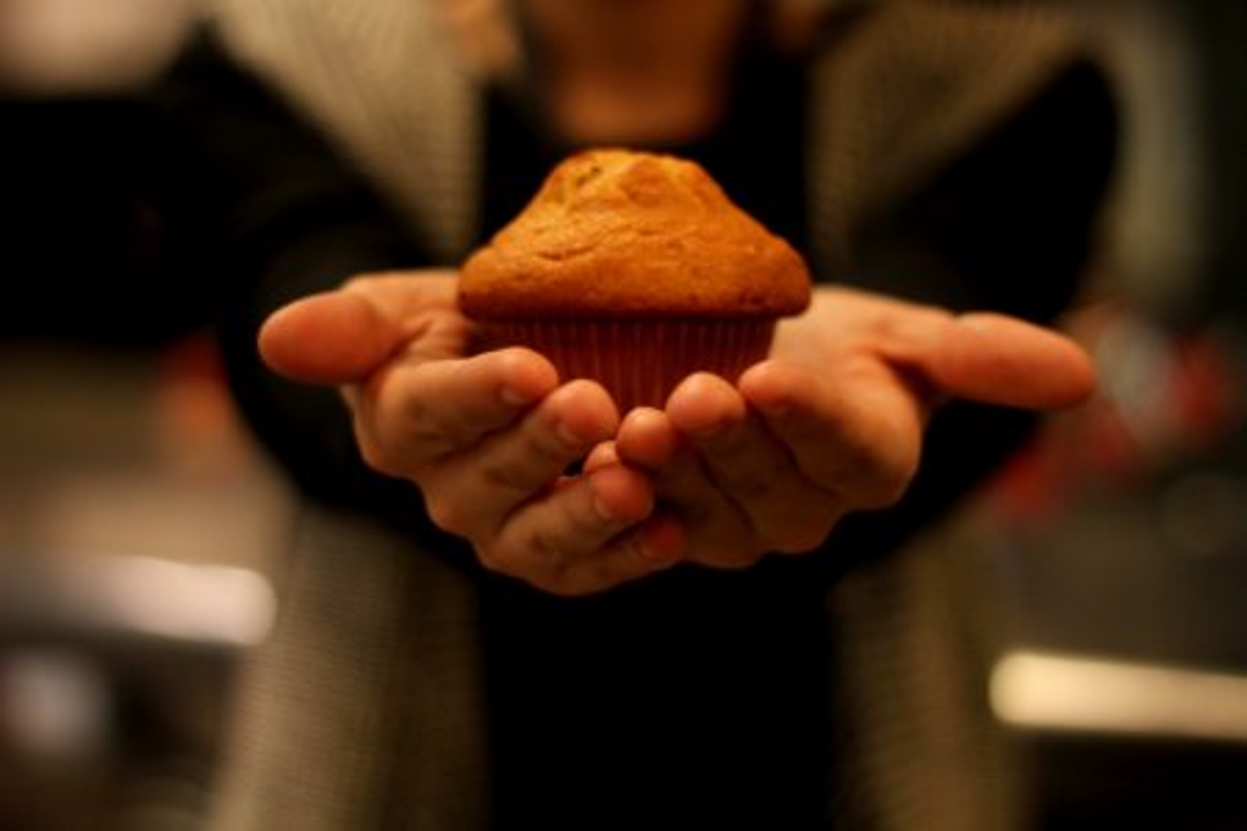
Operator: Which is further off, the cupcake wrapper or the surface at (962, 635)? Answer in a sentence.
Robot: The surface at (962, 635) is farther.
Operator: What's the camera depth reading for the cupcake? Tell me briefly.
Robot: About 51.2 centimeters from the camera.
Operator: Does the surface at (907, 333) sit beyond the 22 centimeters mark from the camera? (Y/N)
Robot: Y
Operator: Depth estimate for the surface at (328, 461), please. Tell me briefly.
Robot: Close to 54.9 centimeters.
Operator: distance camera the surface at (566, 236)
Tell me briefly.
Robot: Estimated at 51.9 centimeters.
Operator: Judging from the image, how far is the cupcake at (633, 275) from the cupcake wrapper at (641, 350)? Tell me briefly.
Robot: About 1.8 centimeters, straight-line.
